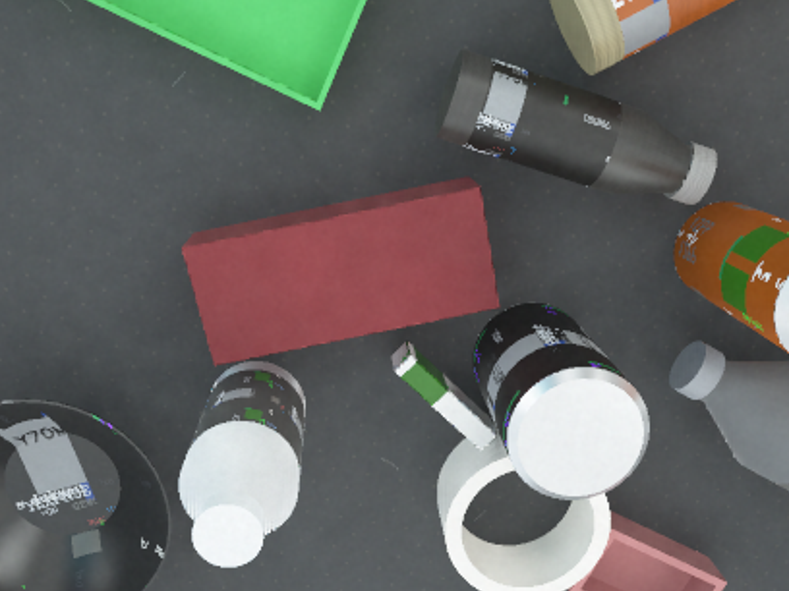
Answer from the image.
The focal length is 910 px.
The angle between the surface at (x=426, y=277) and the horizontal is 0 degrees.
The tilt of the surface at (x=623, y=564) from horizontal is 0 degrees.
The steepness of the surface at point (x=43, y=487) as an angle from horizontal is 0 degrees.
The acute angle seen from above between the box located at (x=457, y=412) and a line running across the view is 45 degrees.
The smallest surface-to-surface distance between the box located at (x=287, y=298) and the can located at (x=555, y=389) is 1.5 centimeters.
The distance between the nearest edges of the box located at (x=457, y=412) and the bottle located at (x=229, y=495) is 5.5 centimeters.
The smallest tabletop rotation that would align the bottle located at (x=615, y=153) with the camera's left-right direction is 17 degrees.
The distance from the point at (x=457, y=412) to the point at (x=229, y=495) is 16.1 centimeters.
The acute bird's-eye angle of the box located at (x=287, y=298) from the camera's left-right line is 11 degrees.
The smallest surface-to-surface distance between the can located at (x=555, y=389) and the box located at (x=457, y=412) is 0.9 centimeters.
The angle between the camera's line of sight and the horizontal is 75 degrees.
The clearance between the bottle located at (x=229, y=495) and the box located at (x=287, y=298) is 1.4 centimeters.
